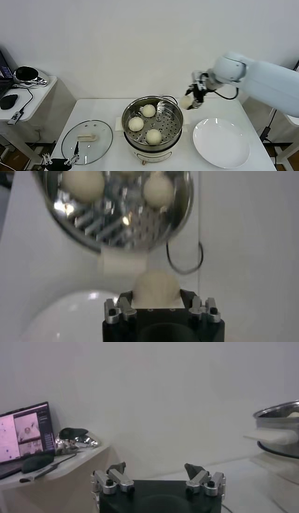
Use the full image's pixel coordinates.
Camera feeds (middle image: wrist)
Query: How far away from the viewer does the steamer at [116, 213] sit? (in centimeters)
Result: I'd say 33.6 centimeters.
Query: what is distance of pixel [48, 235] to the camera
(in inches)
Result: That's 16.1 inches.
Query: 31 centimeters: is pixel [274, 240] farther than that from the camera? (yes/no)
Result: yes
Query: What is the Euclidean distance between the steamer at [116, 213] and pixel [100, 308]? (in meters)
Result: Around 0.260 meters.
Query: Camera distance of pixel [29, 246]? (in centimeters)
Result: Looks like 39.1 centimeters.
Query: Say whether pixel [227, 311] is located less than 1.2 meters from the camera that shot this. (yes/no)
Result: yes
